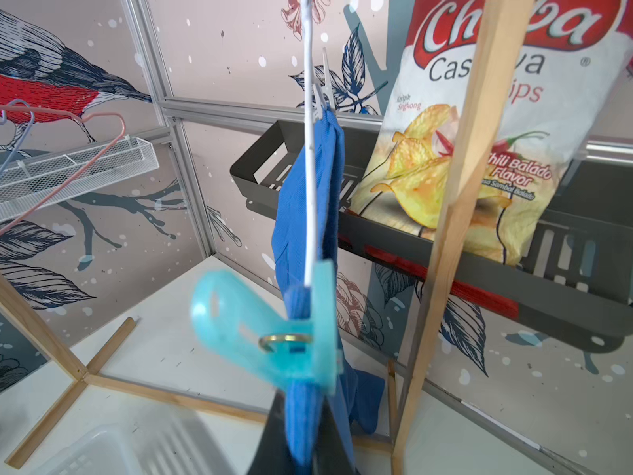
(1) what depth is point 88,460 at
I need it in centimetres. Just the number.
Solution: 34.2
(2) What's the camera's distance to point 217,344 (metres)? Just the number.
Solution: 0.062
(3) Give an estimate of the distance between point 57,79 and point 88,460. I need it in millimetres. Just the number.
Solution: 614
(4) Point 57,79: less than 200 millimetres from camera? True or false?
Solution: False.
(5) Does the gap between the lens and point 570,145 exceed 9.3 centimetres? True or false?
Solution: True.
